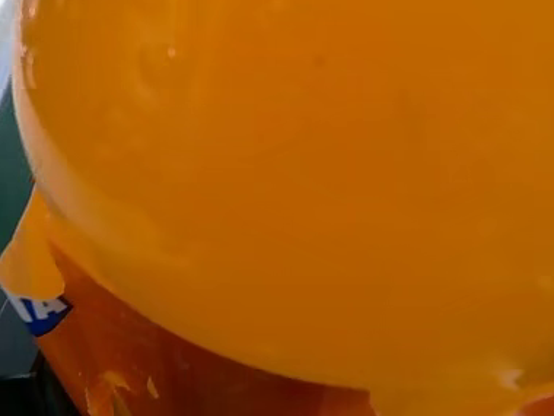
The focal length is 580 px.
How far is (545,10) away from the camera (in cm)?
4.2

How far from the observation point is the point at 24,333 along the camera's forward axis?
64 millimetres

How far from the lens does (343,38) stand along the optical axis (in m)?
0.042

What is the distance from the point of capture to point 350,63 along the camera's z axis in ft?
0.138

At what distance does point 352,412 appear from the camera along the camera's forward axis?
54mm

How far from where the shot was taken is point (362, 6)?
41 millimetres

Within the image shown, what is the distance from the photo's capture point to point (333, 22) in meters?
0.041
